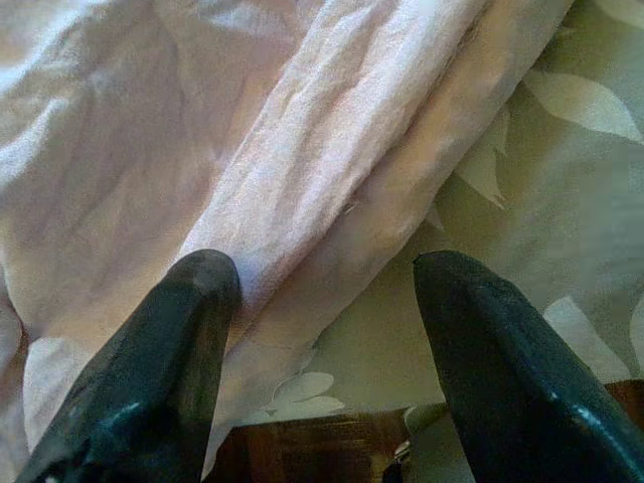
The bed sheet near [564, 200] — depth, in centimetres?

12.1 cm

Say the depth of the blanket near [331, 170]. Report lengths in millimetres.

97 mm

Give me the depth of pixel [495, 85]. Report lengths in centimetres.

9.7 cm

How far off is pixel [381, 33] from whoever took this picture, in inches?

3.7 in

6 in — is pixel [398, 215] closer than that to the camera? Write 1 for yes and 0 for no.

1

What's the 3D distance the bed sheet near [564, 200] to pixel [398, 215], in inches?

2.2 in

